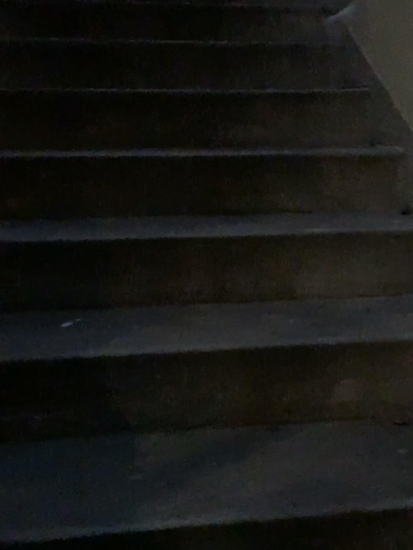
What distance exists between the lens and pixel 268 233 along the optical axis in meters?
1.69

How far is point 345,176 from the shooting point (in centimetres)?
201

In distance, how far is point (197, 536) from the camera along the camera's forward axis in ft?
3.57

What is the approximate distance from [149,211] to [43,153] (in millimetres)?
339

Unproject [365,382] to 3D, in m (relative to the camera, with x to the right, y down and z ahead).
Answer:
(0.33, 0.22, 1.42)

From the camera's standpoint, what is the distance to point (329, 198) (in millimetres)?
1956

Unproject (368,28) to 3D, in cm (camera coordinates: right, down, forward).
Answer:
(55, -85, 230)

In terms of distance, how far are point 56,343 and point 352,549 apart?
0.69 m

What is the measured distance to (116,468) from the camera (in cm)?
125

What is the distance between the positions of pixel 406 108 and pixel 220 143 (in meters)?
0.57

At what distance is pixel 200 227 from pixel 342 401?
58 centimetres

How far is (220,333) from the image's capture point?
1.46 metres

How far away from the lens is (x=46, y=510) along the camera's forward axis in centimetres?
112

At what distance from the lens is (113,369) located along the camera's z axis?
1.36 m

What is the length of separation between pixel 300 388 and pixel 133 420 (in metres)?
0.34

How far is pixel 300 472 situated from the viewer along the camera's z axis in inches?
48.2

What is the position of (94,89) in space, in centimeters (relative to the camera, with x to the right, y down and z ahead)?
(-37, -62, 229)

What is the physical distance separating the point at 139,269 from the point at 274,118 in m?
0.87
